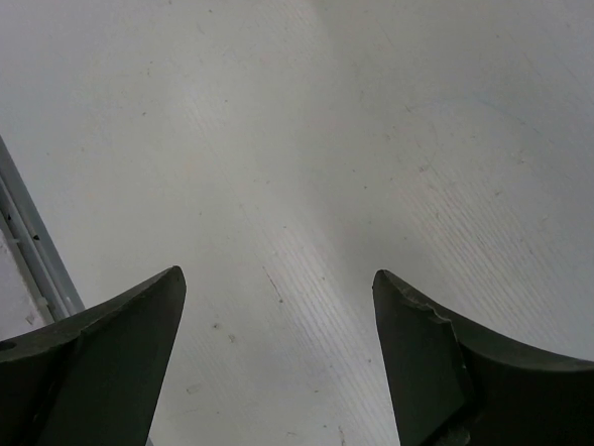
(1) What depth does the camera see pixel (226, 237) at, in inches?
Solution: 11.5 in
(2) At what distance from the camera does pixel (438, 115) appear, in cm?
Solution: 25.5 cm
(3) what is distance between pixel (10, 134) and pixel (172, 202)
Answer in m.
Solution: 0.182 m
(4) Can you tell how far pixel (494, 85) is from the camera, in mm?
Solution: 246 mm
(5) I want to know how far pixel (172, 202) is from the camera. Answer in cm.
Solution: 30.6 cm
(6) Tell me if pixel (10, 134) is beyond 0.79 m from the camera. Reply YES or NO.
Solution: NO
